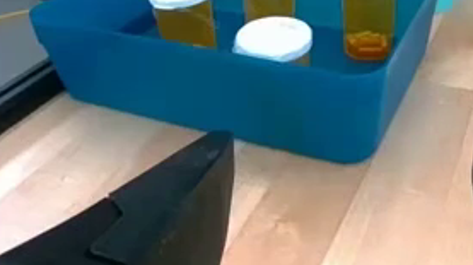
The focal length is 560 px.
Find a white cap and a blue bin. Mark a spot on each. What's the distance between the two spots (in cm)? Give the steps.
White cap: pixel (274, 40), depth ≈ 32.4 cm
Blue bin: pixel (315, 110), depth ≈ 31.0 cm
Difference in the image plane ≈ 4.6 cm
Depth difference = 32.4 - 31.0 = 1.4 cm
Straight-line distance = sqrt(difference in the image plane^2 + depth difference^2) = sqrt(4.6^2 + 1.4^2) = 4.8 cm
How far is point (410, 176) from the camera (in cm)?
31.9
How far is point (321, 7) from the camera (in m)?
0.483
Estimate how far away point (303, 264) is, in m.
0.269
